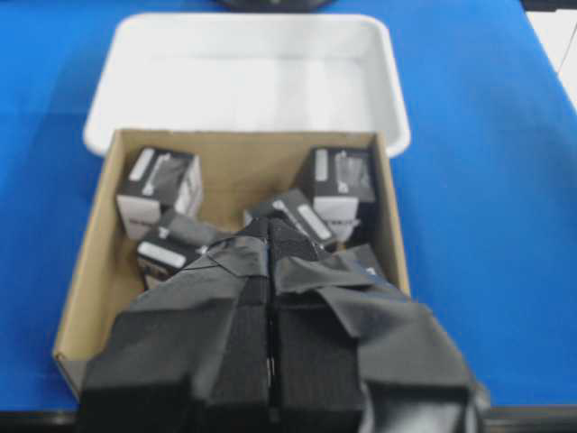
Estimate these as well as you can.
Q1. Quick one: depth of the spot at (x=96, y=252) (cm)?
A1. 41.8 cm from the camera.

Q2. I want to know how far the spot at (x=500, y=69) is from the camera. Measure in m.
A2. It's roughly 0.663 m from the lens.

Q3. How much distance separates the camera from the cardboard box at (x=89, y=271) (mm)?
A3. 400 mm or so.

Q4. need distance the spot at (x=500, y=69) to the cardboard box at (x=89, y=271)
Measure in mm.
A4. That's roughly 513 mm.

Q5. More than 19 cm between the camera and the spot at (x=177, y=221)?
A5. yes

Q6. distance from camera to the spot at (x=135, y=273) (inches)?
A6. About 18.3 in.

